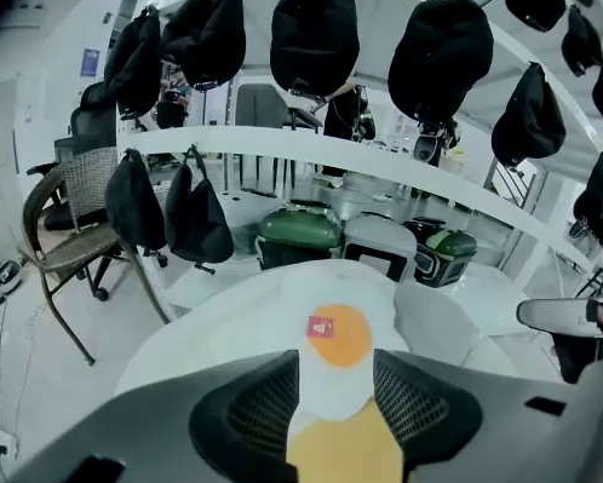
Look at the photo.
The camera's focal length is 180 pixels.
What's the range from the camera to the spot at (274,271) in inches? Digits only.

16.6

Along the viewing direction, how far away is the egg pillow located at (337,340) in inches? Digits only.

12.4

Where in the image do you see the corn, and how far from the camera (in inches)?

No corn visible

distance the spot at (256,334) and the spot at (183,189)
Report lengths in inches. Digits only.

12.4

